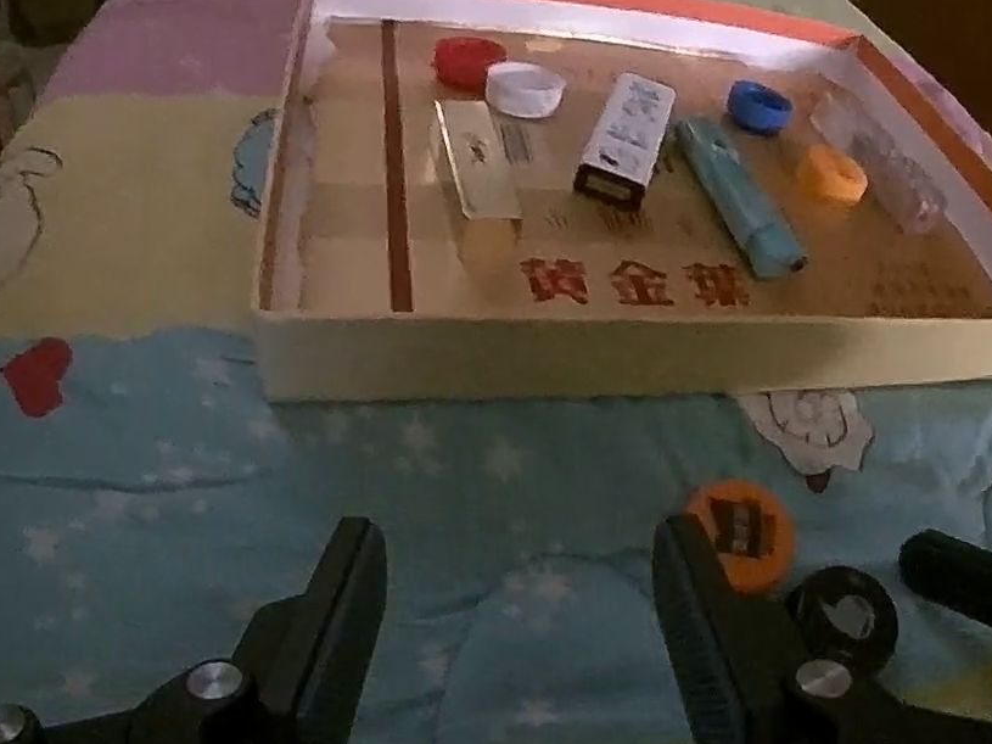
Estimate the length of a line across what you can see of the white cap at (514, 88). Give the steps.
Actual size ≈ 3.0 cm
Endpoints: (486, 84), (562, 97)
Apparent size = √((562 - 486)² + (97 - 84)²) = 77 px
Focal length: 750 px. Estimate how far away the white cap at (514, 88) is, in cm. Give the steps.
Distance = focal length × actual size / apparent size = 750 × 3.0 / 77 = 29.2 cm
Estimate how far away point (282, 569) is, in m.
0.152
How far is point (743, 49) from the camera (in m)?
0.367
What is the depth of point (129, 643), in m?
0.132
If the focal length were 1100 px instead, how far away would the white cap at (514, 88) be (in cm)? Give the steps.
Distance = focal length × actual size / apparent size = 1100 × 3.0 / 77 = 42.9 cm
